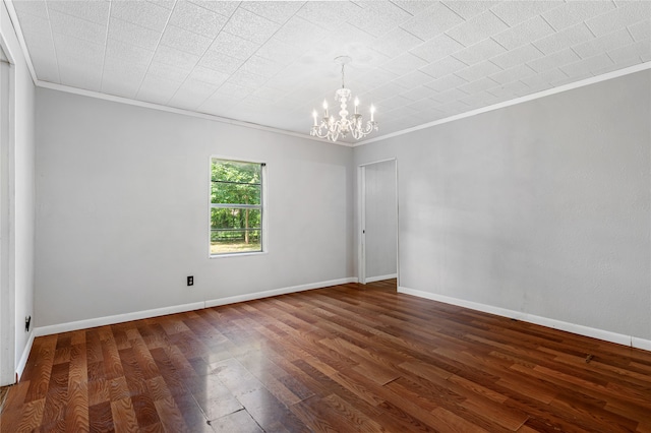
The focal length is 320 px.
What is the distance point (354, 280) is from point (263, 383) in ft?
12.6

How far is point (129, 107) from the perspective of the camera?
3801 mm

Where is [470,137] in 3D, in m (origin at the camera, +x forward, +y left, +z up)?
(4.25, -1.93, 1.05)

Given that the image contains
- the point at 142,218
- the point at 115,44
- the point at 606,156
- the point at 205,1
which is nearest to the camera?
the point at 205,1

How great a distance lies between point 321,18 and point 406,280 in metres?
3.93

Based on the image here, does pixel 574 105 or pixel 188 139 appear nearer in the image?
pixel 574 105

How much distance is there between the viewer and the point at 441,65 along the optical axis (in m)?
2.93

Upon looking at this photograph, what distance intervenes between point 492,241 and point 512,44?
232 centimetres

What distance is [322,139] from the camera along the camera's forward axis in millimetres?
5602

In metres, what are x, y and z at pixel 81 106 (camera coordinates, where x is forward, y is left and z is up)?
(3.51, 2.69, 1.22)

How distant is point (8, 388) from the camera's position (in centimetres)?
225

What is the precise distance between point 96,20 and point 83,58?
28.8 inches

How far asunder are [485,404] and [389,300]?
2.64 m

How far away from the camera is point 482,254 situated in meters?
4.11

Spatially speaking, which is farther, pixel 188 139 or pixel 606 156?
pixel 188 139

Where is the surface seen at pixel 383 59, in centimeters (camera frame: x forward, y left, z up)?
(279, -51, 138)

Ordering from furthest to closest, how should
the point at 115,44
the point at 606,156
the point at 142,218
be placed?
the point at 142,218
the point at 606,156
the point at 115,44

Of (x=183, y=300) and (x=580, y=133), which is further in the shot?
(x=183, y=300)

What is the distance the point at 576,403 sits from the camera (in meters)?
2.05

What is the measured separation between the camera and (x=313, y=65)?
290cm

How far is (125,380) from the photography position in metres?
2.37

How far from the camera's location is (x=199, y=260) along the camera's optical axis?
14.0ft

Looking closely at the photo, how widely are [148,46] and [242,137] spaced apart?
6.95 feet
